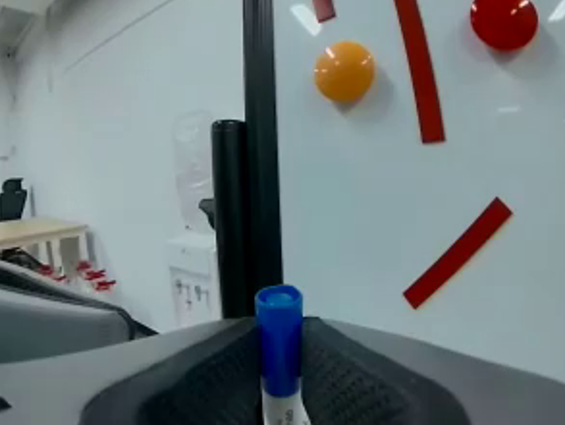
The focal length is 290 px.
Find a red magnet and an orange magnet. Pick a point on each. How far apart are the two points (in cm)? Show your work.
Red magnet: at (506, 18), depth ≈ 9.5 cm
Orange magnet: at (346, 72), depth ≈ 13.0 cm
Offset across the image ≈ 6.6 cm
Depth offset = 13.0 - 9.5 = 3.5 cm
Distance = sqrt(offset across the image^2 + depth offset^2) = sqrt(6.6^2 + 3.5^2) = 7.5 cm
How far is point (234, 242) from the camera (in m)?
0.166
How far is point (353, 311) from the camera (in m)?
0.142
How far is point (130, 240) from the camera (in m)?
1.768
